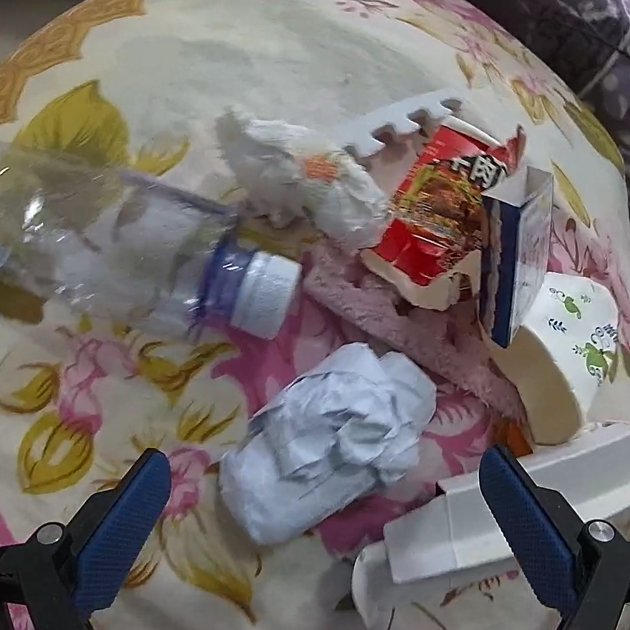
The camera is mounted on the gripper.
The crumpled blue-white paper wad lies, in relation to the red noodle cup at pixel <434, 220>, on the left side of it in the image.
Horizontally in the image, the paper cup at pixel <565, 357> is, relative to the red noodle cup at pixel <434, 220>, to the right.
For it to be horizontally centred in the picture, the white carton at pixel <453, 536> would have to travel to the left.
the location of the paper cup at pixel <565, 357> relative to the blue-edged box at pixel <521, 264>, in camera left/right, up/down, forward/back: 36 mm right, 36 mm down and 22 mm forward
